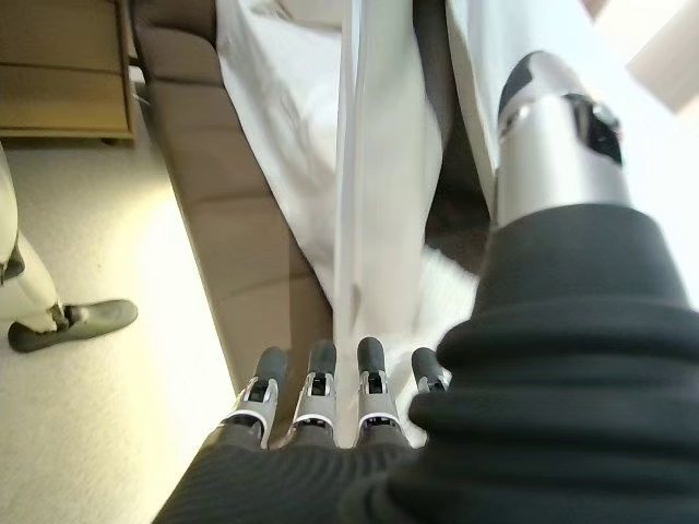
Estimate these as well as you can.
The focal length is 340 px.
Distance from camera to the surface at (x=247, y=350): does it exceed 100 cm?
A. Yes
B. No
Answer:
B
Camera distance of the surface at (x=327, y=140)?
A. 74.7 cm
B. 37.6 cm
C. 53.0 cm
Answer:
C
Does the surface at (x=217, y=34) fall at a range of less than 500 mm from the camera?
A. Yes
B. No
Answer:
B
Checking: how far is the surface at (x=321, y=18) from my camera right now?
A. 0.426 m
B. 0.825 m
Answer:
B
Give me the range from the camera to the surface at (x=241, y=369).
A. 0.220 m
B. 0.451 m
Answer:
B
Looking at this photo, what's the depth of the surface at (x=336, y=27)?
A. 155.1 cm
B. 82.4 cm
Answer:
B
